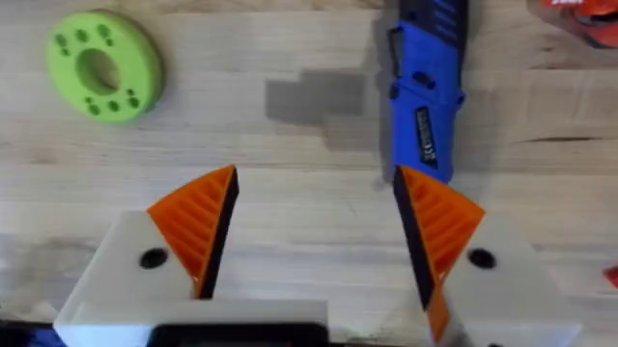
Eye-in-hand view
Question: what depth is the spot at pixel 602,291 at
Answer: The depth is 36.6 cm.

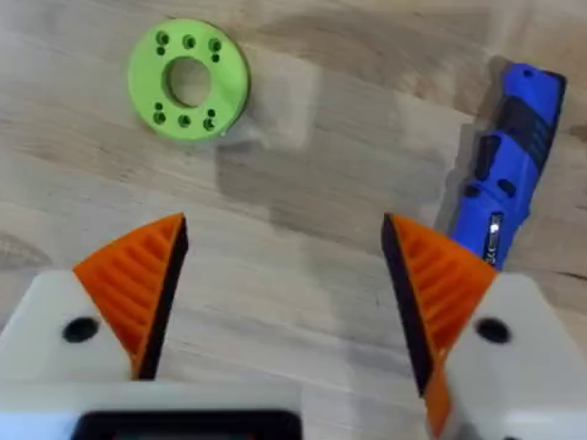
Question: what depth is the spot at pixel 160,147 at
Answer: The depth is 36.3 cm.

